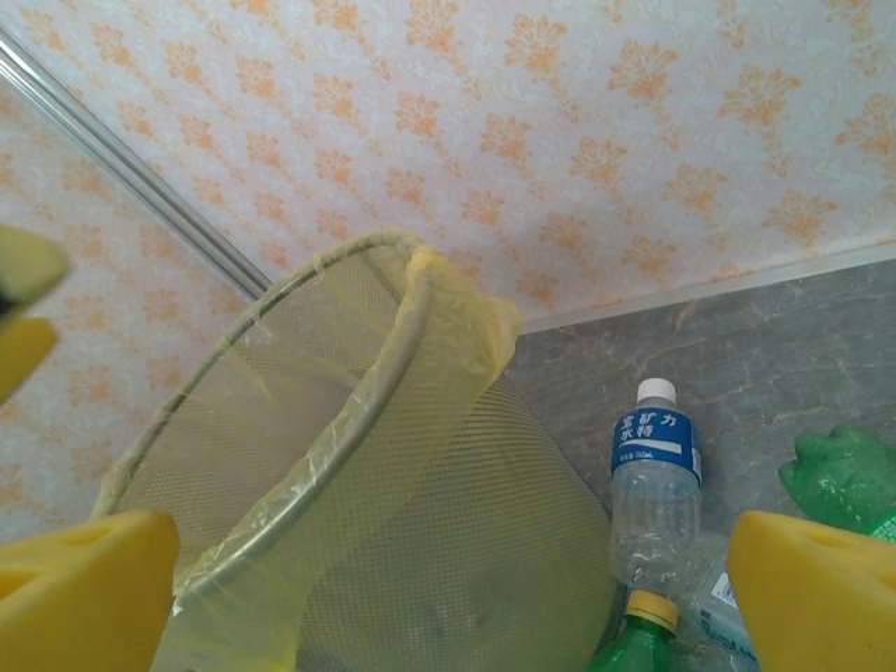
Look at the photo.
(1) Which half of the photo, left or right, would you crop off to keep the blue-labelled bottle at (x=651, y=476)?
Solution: left
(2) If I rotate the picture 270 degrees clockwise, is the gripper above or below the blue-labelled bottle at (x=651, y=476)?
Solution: below
